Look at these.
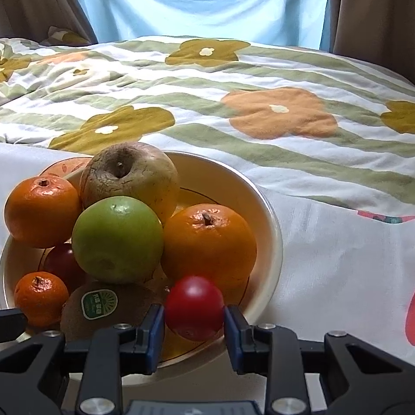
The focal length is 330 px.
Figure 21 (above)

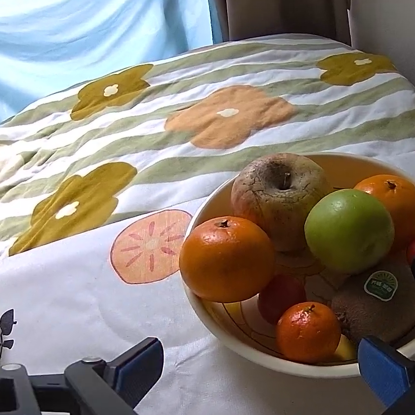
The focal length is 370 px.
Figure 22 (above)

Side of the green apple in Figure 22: right.
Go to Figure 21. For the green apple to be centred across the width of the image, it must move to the right.
